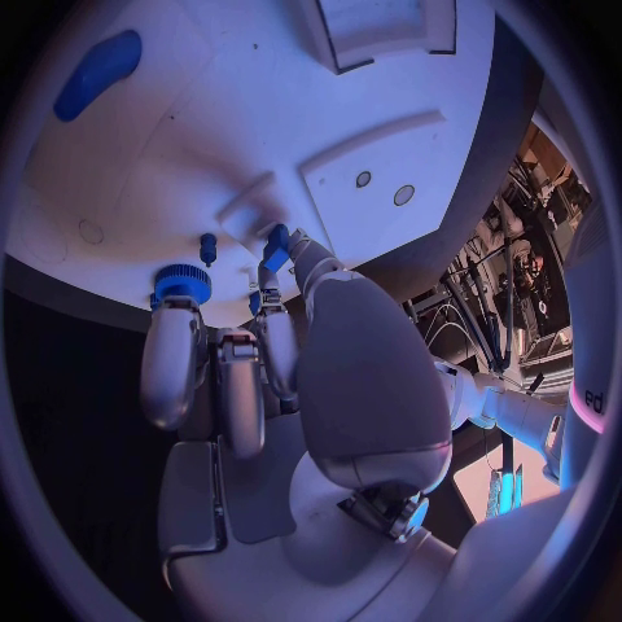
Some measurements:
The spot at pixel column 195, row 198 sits 9.4 cm from the camera.
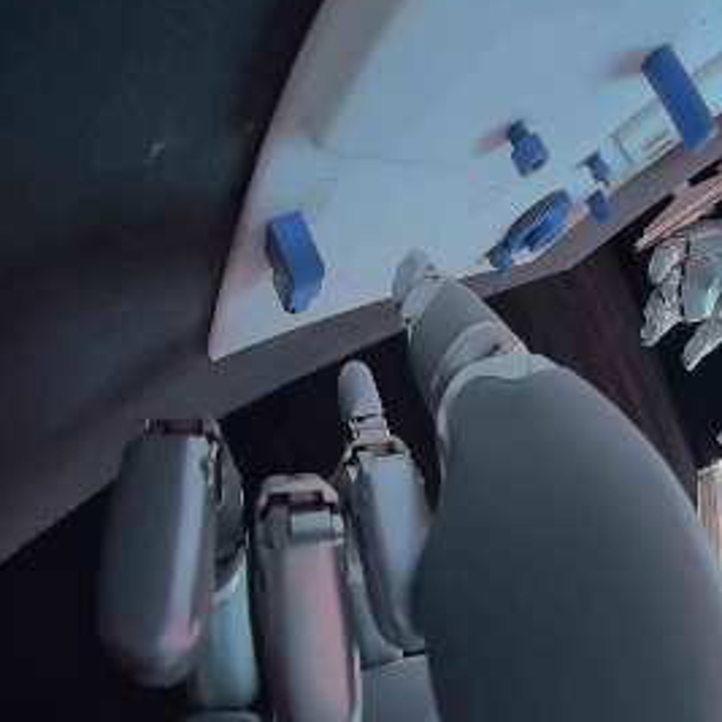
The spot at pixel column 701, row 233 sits 30.0 cm from the camera.
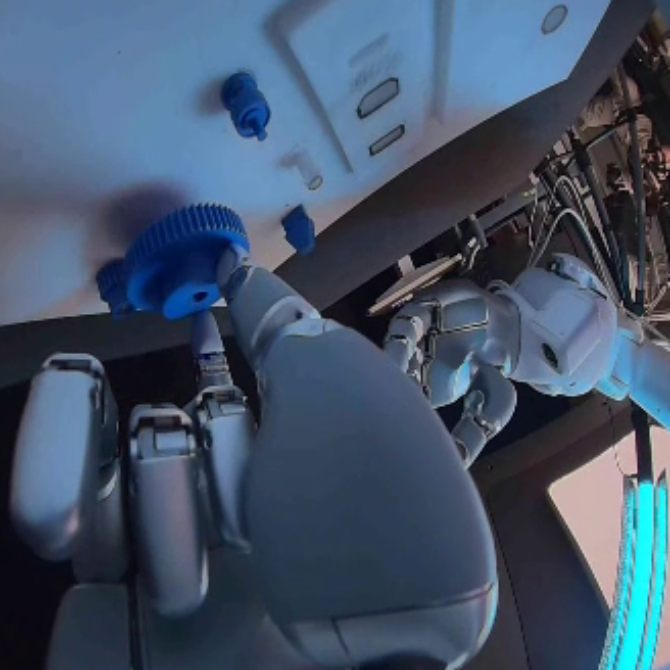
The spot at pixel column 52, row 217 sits 6.2 cm from the camera.
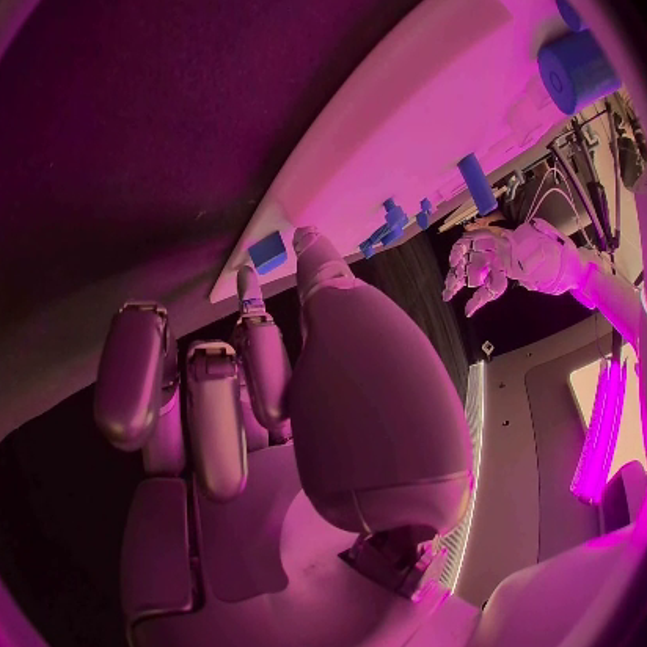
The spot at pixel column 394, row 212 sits 13.0 cm from the camera.
